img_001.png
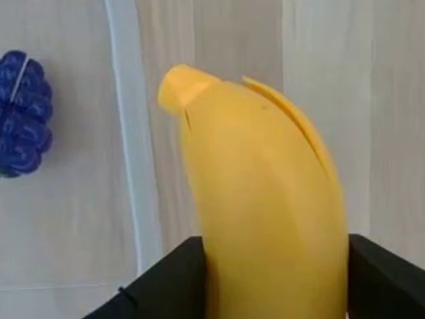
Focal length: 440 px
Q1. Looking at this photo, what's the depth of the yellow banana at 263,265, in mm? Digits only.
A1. 87

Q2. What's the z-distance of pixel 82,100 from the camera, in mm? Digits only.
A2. 255

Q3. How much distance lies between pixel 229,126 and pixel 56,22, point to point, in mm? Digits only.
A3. 196

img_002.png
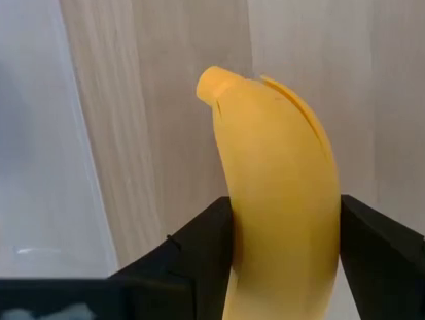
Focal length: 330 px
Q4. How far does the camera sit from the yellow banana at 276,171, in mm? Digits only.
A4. 87

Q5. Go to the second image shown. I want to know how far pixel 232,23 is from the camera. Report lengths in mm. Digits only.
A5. 132

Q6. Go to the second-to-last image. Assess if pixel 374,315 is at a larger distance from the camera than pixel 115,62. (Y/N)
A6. N

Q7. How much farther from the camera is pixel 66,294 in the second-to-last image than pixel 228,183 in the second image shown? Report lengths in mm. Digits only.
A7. 173

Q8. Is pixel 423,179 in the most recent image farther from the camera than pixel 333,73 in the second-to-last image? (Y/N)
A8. N

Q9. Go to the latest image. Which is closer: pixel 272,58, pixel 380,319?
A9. pixel 380,319

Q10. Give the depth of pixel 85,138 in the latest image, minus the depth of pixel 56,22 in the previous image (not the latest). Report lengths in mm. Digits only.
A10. -97

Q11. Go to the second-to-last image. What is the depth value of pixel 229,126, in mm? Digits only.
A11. 92

